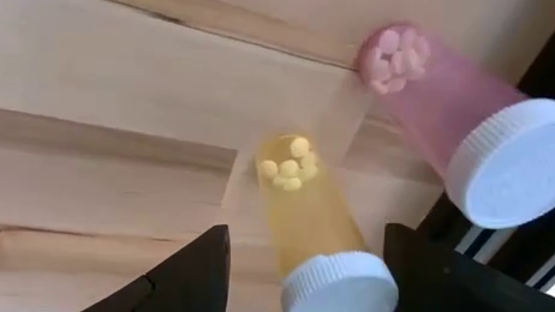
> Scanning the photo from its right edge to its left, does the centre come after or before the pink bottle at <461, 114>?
After
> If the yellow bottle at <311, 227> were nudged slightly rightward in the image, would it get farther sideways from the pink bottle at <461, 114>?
No
